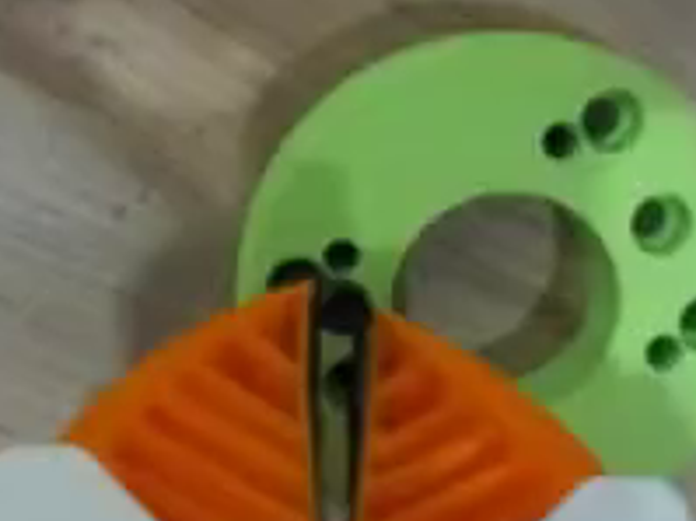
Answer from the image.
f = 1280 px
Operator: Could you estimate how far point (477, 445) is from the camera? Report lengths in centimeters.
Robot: Depth: 17 centimeters.
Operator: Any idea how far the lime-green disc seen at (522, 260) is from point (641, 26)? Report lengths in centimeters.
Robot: It comes to 5 centimeters.
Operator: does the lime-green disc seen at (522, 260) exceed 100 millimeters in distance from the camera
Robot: yes
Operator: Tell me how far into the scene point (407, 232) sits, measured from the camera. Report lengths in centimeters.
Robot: Estimated at 20 centimeters.
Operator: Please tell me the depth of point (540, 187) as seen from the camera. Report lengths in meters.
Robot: Somewhere near 0.20 meters.
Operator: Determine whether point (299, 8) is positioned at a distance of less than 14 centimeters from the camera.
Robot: no
